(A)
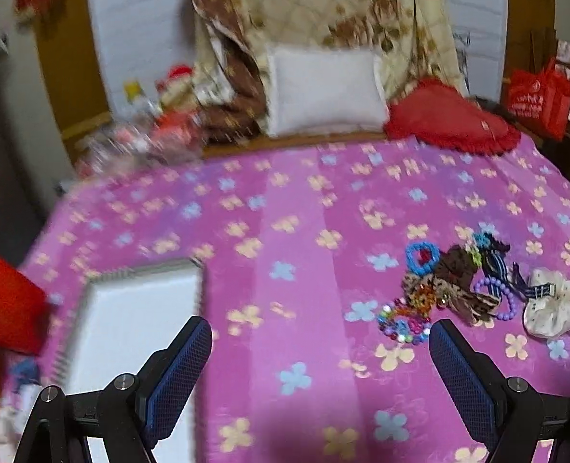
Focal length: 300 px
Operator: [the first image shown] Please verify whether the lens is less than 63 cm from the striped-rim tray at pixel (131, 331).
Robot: Yes.
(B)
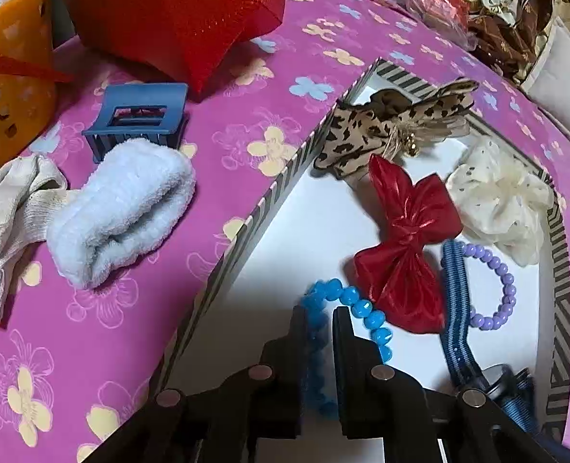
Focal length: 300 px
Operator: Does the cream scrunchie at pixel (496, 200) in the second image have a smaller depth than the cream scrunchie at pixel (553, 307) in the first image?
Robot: Yes.
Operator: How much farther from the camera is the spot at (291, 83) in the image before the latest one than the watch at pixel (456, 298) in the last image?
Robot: 78.5 cm.
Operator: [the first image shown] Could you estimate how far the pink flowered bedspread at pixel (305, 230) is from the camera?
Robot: 49.9 cm.
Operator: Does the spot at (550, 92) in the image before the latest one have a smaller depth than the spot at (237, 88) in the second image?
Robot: No.
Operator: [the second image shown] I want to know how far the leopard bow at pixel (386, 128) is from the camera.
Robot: 18.9 cm.
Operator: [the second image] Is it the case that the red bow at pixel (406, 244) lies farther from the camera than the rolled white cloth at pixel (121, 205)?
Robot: Yes.
